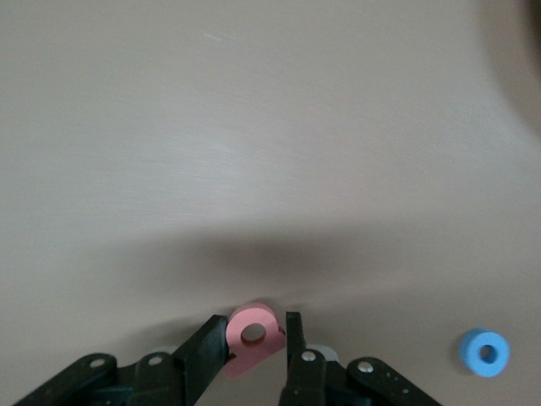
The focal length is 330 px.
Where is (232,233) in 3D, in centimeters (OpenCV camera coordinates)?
(-2.2, 1.4, 17.7)

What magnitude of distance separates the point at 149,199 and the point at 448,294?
6.95 inches

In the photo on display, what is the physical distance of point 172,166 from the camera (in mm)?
174

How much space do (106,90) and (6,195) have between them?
0.074 metres

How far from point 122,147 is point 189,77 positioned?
0.169ft

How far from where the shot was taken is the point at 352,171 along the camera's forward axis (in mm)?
184

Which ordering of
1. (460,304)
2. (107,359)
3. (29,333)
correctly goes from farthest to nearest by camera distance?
(460,304)
(29,333)
(107,359)

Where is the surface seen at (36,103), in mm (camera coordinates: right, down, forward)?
(-122, -53, 167)

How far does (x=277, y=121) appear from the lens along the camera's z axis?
7.08 inches

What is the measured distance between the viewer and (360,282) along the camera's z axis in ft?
0.602

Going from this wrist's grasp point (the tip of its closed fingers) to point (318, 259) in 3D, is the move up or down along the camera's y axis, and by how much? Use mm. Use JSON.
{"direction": "up", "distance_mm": 33}

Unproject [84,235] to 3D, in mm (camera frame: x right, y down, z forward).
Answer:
(-98, 15, 169)

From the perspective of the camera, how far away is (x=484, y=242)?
7.50 inches

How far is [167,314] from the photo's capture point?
0.173 metres

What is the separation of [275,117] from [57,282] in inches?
5.66

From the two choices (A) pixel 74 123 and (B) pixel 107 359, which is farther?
(A) pixel 74 123

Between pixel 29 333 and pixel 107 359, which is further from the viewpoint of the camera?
pixel 29 333

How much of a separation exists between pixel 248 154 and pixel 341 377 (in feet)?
0.379

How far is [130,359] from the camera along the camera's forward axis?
17.1 centimetres

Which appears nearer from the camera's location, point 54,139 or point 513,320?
point 54,139

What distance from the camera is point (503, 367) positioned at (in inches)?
7.18

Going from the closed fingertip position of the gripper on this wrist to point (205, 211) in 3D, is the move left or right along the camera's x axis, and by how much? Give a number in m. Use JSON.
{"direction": "left", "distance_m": 0.026}

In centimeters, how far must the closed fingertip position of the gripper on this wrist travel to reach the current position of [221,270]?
3.5

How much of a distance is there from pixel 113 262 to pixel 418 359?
177 mm

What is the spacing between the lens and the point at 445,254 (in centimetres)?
18.8

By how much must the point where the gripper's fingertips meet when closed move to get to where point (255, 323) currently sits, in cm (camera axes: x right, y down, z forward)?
(0.1, -0.3, 0.2)

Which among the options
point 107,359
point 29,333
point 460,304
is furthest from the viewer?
point 460,304
